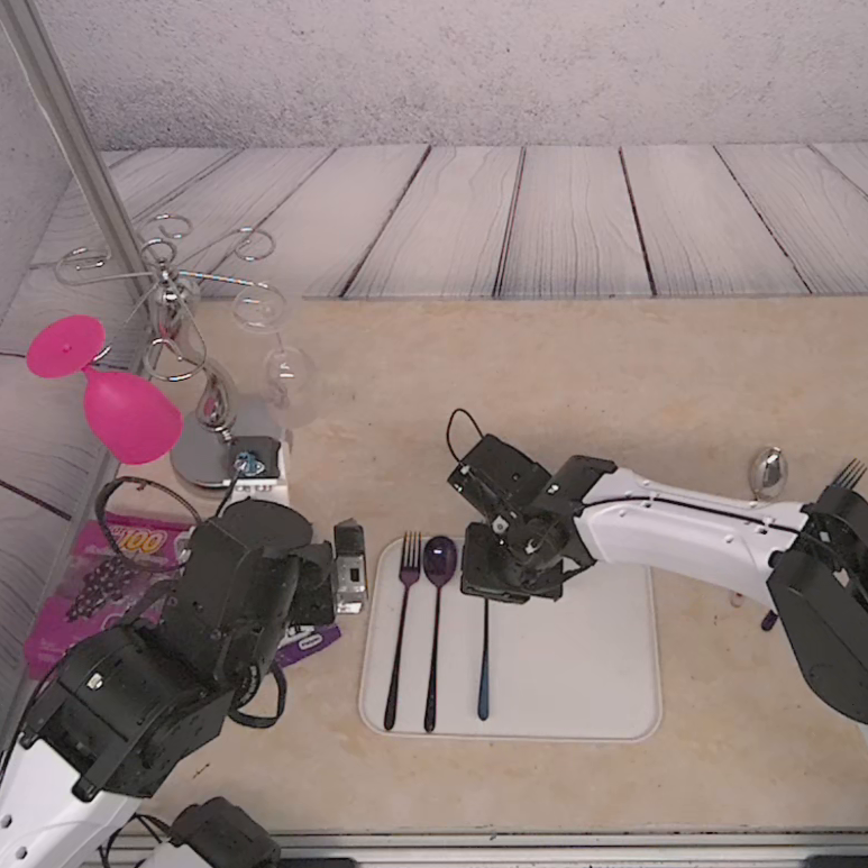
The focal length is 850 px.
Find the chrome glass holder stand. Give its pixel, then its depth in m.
(181, 301), 0.837 m
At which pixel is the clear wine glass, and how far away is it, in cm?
(295, 390), 95.7 cm
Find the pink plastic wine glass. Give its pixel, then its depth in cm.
(133, 417), 87.8 cm
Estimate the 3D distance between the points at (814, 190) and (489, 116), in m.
0.448
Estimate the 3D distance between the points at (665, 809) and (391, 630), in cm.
32.4
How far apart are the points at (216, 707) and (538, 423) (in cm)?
65.5
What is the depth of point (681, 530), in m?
0.598
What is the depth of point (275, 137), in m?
1.070
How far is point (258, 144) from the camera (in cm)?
107.8
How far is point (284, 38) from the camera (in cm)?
97.5
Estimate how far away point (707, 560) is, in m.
0.583
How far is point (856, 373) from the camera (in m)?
1.154
